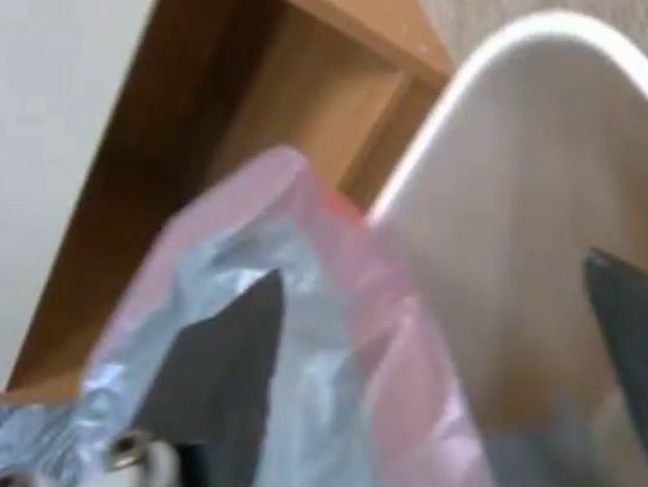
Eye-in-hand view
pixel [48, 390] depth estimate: 0.607 m
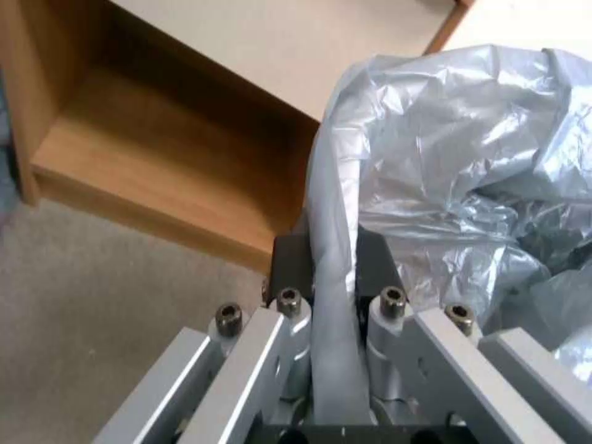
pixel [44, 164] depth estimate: 0.392 m
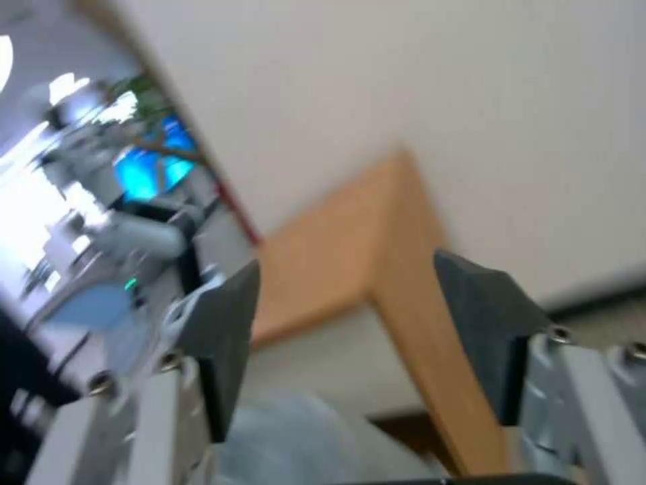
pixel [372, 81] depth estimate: 0.632 m
